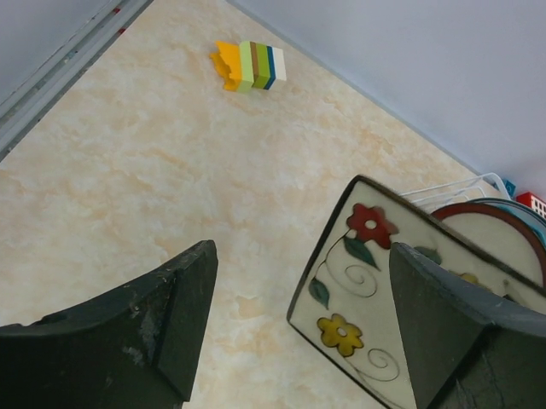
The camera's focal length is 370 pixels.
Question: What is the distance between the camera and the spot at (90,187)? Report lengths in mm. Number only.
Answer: 450

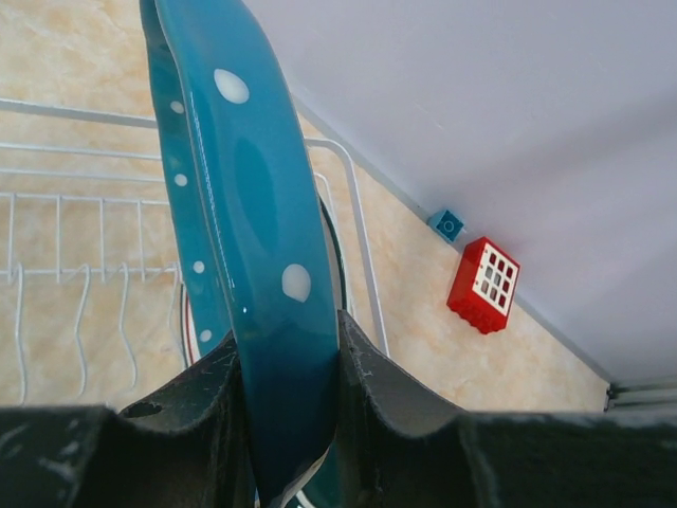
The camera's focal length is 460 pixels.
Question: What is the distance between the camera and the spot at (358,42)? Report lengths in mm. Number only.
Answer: 475

